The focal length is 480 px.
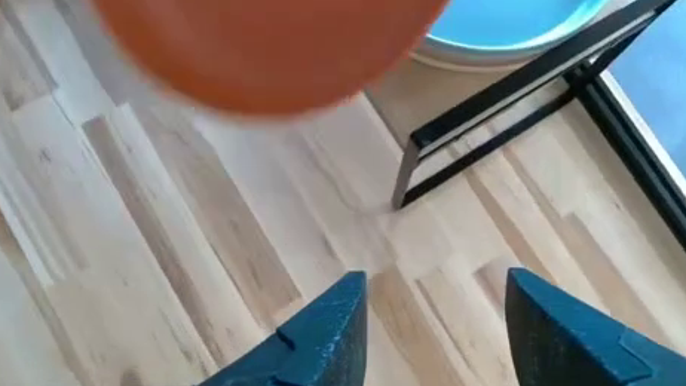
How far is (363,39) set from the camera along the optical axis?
194 mm

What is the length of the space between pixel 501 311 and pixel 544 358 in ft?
1.172

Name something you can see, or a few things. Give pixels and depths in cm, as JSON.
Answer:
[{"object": "orange plate", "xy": [273, 15], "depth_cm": 20.7}]

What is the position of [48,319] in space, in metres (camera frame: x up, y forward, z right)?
(-0.105, 0.416, -0.240)

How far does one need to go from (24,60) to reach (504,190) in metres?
0.449

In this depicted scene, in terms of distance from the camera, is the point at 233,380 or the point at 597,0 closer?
the point at 233,380

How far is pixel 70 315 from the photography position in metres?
0.417

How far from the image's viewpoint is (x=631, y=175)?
1.429 feet

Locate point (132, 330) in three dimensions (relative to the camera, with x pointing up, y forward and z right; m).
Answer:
(-0.114, 0.414, -0.173)

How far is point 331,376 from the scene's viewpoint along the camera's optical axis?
0.218 feet

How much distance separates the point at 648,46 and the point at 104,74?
151.7 cm

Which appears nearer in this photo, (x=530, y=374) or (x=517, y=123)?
(x=530, y=374)

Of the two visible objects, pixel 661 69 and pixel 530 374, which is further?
pixel 661 69

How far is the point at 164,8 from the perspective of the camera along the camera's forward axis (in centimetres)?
22.3

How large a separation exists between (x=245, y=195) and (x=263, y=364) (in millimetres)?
380

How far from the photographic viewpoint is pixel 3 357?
1.347ft

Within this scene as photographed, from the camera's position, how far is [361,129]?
1.472ft

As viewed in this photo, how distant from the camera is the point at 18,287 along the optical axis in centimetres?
42.2
